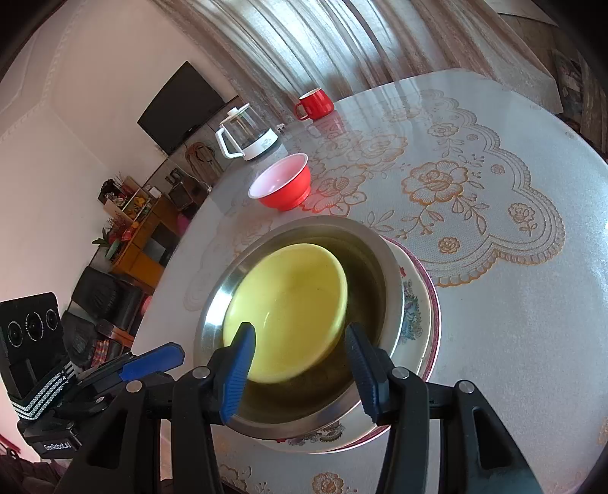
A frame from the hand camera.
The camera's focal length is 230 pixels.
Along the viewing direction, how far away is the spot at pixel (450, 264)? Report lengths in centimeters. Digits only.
17.5

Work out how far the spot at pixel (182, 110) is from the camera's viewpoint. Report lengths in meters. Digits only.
1.672

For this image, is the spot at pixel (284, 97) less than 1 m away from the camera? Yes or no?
No

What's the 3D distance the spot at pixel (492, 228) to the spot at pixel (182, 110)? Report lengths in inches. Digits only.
97.0

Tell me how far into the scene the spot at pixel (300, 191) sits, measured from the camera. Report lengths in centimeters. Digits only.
34.2

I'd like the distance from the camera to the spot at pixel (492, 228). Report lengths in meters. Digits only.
0.164

